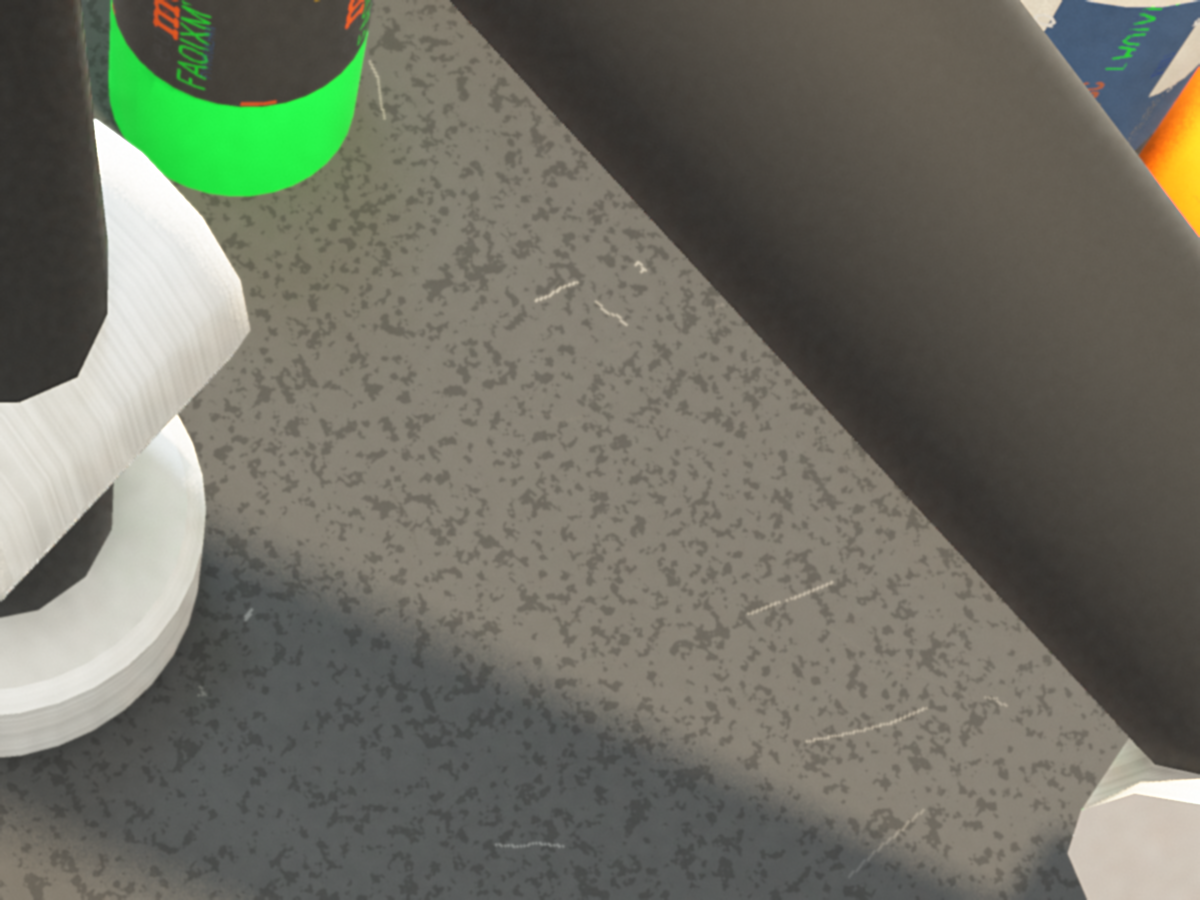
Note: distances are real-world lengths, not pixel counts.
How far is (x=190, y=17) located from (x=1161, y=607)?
0.29m

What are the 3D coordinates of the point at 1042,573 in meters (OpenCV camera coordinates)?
(0.061, 0.017, 0.365)

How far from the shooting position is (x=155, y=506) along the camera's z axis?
22.36 inches

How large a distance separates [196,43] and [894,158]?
301 mm

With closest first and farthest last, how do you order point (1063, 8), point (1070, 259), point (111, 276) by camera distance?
point (1070, 259) → point (111, 276) → point (1063, 8)

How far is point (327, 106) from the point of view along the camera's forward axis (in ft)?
2.05

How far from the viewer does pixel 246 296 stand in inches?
24.90

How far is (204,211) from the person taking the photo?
2.101 ft

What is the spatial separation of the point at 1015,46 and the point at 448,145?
0.34 metres

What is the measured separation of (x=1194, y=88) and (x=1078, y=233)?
1.053 ft

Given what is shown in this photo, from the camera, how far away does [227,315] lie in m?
0.50

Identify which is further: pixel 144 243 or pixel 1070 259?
pixel 144 243

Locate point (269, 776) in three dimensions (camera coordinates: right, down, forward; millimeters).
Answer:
(-72, 71, 583)

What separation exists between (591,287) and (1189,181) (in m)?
0.14

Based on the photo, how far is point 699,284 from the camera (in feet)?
2.15

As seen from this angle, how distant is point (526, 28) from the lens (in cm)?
31.0

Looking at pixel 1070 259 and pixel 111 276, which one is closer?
pixel 1070 259

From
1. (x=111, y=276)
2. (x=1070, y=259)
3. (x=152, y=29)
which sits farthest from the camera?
(x=152, y=29)

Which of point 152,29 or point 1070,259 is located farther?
point 152,29

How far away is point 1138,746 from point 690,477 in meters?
0.24

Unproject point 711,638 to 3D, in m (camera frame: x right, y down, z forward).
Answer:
(0.026, 0.044, 0.616)

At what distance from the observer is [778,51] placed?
30.8 centimetres

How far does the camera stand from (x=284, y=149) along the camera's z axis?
2.066 feet
